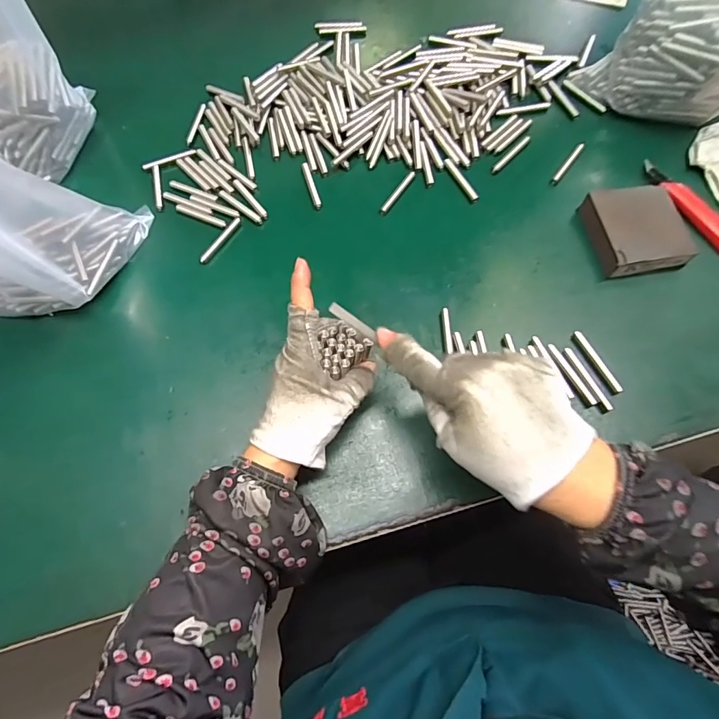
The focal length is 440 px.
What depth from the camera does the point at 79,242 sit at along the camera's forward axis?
0.40 metres

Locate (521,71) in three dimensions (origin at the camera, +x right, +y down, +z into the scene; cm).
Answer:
(18.3, -33.0, 50.2)

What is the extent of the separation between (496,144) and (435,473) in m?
0.35

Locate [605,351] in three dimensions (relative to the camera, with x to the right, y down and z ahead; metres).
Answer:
(0.205, -0.007, 0.382)

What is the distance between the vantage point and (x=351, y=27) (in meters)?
0.54

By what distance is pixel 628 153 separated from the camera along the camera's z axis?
0.50 metres

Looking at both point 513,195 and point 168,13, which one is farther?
point 168,13

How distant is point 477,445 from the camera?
253 mm

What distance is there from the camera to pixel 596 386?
37.1cm

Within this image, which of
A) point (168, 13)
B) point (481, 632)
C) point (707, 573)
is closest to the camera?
point (707, 573)

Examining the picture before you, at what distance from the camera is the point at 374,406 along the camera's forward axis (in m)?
0.37

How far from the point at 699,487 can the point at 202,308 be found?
38.9 cm

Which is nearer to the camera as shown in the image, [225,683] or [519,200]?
[225,683]

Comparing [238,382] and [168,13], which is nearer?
[238,382]

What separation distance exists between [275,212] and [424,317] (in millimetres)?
187

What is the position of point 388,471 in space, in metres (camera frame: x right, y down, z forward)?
(0.022, 0.087, 0.351)

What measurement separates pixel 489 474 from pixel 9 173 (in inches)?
15.59

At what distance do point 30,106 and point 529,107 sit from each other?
1.665 feet

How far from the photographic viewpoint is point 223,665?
10.39 inches

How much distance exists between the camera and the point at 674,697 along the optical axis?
0.21 metres

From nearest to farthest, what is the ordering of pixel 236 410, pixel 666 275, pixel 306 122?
pixel 236 410 → pixel 666 275 → pixel 306 122

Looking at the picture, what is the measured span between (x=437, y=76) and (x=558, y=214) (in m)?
0.22

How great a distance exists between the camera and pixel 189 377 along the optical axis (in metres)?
0.38
